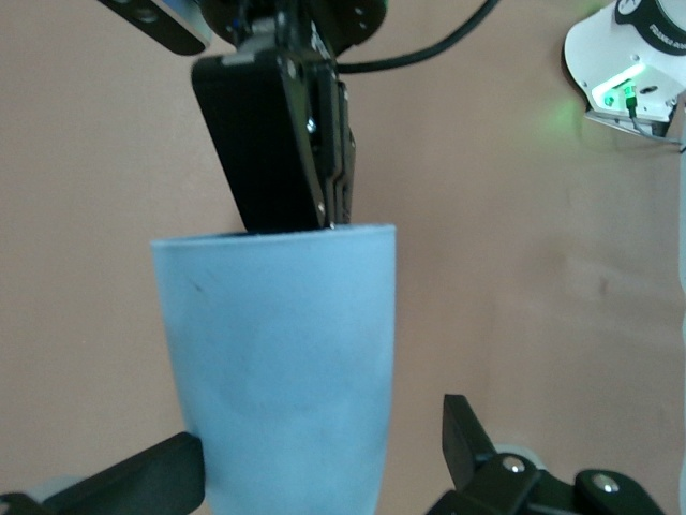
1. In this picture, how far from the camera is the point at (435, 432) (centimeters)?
about 52.4 cm
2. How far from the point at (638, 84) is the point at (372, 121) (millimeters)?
about 434 mm
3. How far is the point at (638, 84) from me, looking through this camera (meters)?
about 0.641 m
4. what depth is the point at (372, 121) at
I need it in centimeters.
about 56.7 cm
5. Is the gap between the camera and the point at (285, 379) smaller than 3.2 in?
nope
